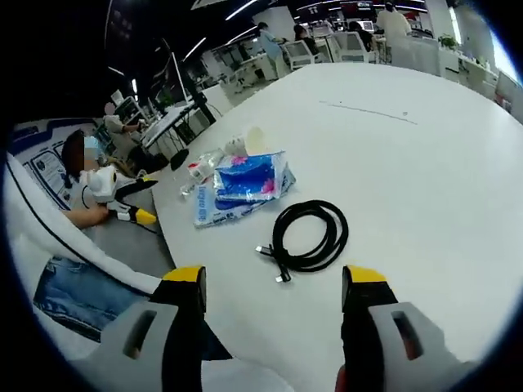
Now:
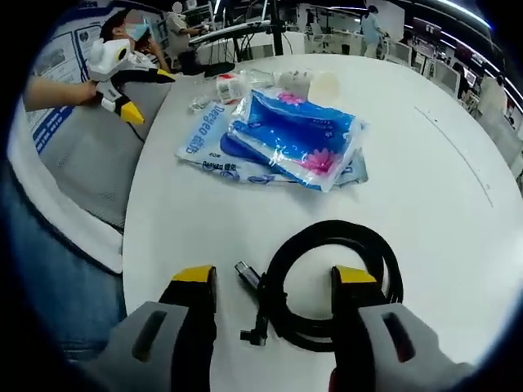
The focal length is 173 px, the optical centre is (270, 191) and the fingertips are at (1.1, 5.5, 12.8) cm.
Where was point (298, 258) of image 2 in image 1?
[284, 231]
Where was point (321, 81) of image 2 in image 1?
[249, 134]
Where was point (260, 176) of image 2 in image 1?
[246, 210]
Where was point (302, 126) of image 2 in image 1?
[252, 174]
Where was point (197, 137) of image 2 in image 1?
[201, 210]
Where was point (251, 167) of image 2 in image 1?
[239, 208]
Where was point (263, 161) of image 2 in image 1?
[243, 202]
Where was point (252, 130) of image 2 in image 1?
[229, 190]
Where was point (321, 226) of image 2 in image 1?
[291, 209]
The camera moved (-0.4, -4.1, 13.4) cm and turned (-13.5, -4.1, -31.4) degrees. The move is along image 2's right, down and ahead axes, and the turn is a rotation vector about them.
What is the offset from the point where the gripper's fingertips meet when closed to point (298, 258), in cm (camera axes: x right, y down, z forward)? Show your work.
Match in image 1: (284, 231)
Lens distortion: small
Without the rotation = (284, 231) rotated by (13.5, 4.1, 31.4) degrees = (284, 196)
Shift in y = 196 - 258 = -62 px
Pixels from centre = 196 - 191 = 5 px
Depth = (focal length * move down - pixels from centre * move ahead) / shift = (173 * (-4.1) - 5 * 13.4) / (-62) = (-709.3 - 67) / (-62) = -776.3 / (-62) = 12.5 cm
Right of the camera ≈ 2.2 cm
Down from the camera ≈ 5.2 cm
Offset = (right, down, depth) - fingertips = (2.2, 5.2, 12.5) - (1.1, 5.5, 12.8) = (1.1, -0.3, -0.3) cm
Between the fingers? yes
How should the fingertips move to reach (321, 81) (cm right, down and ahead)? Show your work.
Match in image 1: (249, 134)
Lens distortion: too large to triangulate
Depth by eye ≈ 19.6 cm
Right of the camera ≈ 7.1 cm
Down from the camera ≈ -15.2 cm
Offset = (right, down, depth) - fingertips = (7.1, -15.2, 19.6) - (1.1, 5.5, 12.8) = (6.0, -20.7, 6.8) cm
Between the fingers? no
